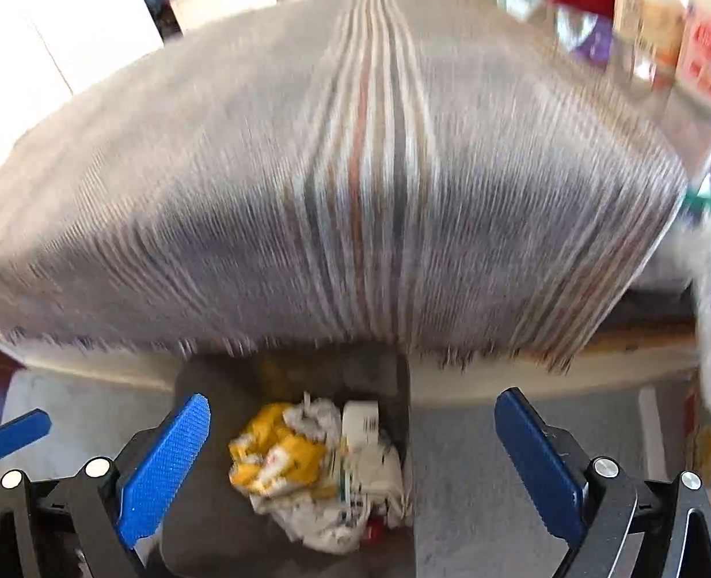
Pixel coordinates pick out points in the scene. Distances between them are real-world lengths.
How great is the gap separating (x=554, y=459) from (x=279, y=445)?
0.284m

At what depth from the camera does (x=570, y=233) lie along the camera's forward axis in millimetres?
127

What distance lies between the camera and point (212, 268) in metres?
0.165

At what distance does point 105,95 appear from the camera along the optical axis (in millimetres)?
344

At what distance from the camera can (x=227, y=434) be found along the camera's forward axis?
0.323 meters

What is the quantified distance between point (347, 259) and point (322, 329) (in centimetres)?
7.6

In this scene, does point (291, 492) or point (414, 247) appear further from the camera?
point (291, 492)

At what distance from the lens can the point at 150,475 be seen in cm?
6.8

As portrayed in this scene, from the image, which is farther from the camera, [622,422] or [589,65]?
[622,422]

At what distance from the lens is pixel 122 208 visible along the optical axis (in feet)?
0.487

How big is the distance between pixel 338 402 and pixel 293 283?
0.699 ft

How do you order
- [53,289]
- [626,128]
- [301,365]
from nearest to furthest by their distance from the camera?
[626,128] < [53,289] < [301,365]

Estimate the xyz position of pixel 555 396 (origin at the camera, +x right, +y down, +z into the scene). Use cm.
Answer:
(26.3, 13.9, 39.5)

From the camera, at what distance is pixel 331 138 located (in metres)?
0.141

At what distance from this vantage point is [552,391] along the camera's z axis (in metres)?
0.396

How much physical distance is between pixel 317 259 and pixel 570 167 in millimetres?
112

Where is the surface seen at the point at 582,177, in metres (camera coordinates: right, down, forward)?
(0.085, -0.042, 0.108)
